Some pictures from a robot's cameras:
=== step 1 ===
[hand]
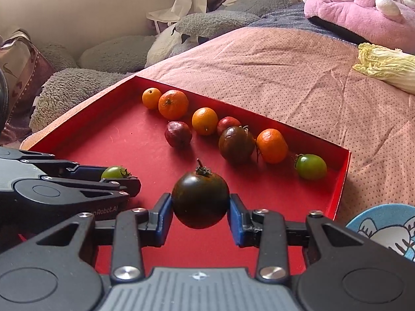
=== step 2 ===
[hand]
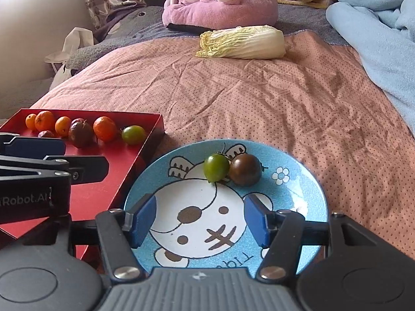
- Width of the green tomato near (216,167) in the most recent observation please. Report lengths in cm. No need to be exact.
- 3 cm.
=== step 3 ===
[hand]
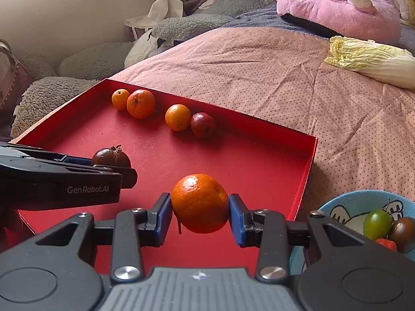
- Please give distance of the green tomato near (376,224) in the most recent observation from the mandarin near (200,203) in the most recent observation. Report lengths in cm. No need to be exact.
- 18 cm.
